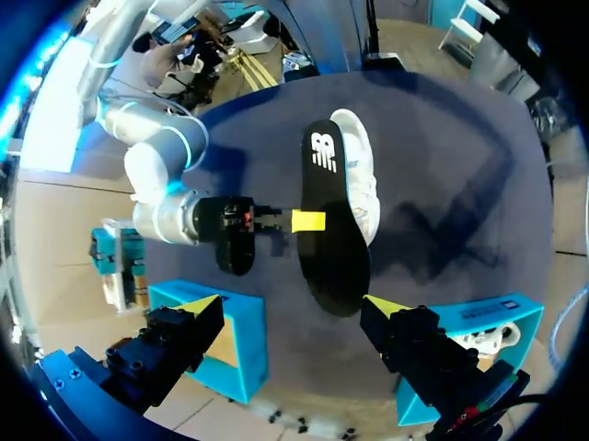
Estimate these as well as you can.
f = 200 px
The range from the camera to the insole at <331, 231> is 23 cm.
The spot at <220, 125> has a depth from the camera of 57 cm.
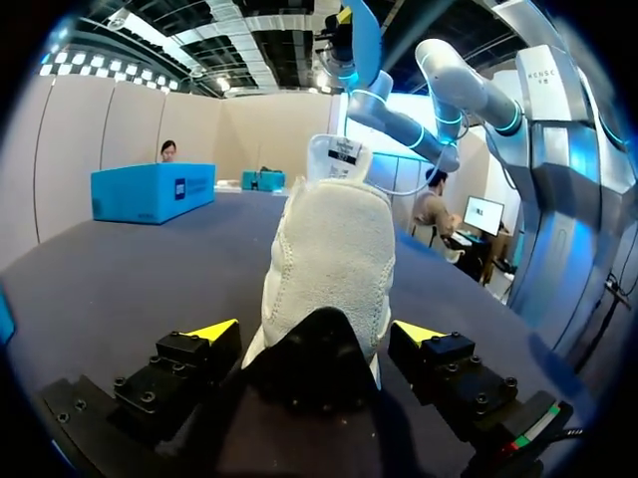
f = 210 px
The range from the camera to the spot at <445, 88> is 30 cm.
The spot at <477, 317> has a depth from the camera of 20 cm.
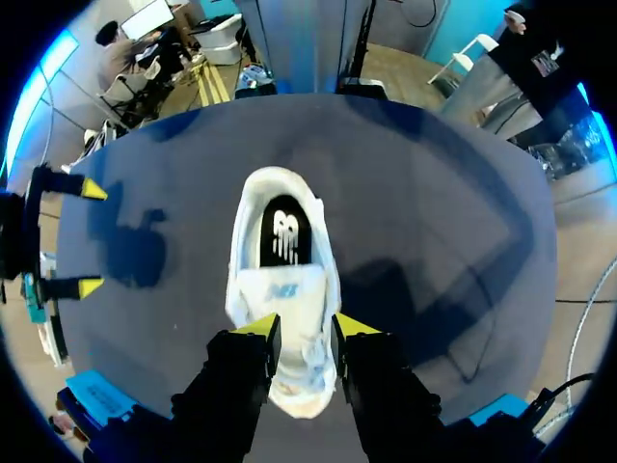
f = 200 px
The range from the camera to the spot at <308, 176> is 28 cm.
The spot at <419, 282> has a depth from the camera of 25 cm.
